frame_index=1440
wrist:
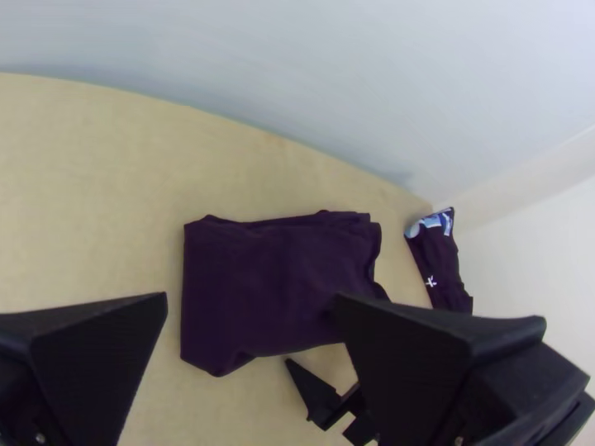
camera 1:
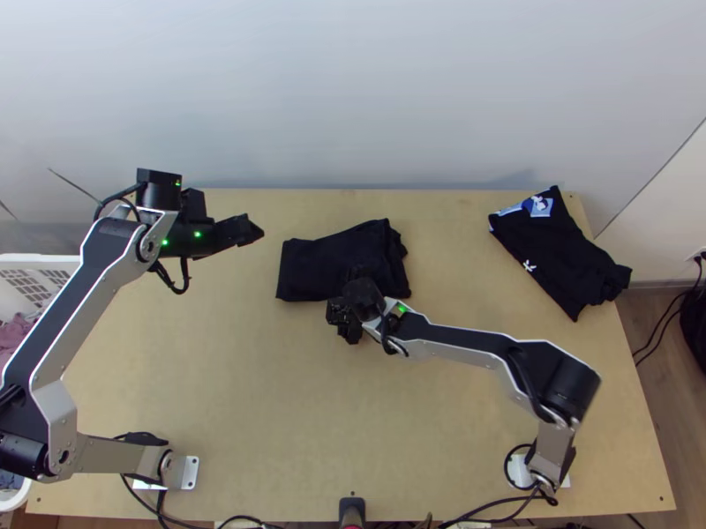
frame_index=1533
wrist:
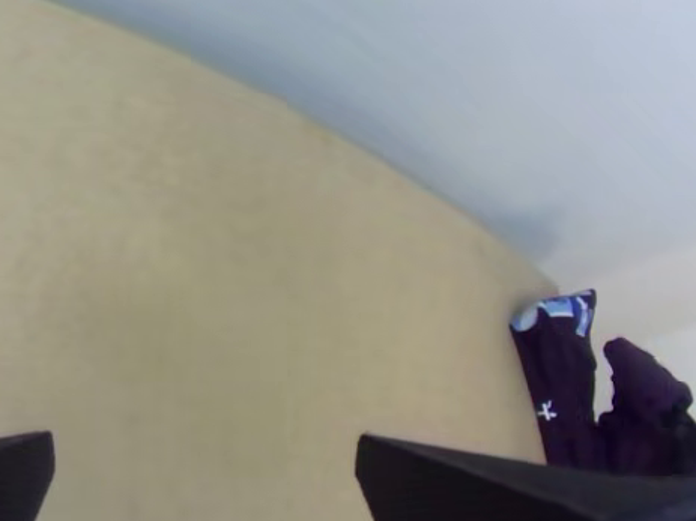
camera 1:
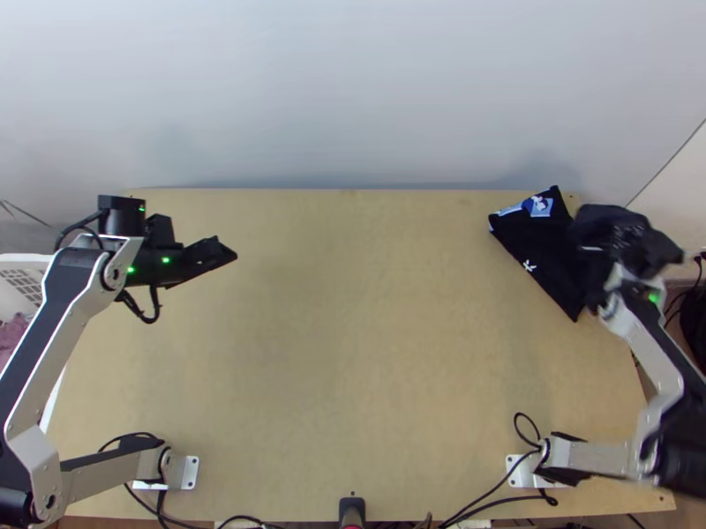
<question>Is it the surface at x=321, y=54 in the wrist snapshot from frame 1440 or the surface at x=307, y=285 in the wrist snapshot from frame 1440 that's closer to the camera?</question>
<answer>The surface at x=307, y=285 in the wrist snapshot from frame 1440</answer>
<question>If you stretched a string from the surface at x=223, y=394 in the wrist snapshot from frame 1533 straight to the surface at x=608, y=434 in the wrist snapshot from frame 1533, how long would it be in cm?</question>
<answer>61.6 centimeters</answer>
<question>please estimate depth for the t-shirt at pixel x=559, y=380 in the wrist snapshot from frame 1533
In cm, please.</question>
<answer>68.4 centimeters</answer>
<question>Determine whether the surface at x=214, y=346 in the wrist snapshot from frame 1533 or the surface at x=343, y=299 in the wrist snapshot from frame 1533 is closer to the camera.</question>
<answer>The surface at x=214, y=346 in the wrist snapshot from frame 1533</answer>
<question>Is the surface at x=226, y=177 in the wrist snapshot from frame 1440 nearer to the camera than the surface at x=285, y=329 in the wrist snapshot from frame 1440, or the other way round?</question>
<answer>The surface at x=285, y=329 in the wrist snapshot from frame 1440</answer>
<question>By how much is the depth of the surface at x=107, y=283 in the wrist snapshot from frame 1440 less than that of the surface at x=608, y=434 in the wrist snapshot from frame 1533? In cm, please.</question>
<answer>44.8 centimeters</answer>
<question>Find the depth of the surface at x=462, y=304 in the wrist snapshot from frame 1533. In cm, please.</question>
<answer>62.0 centimeters</answer>
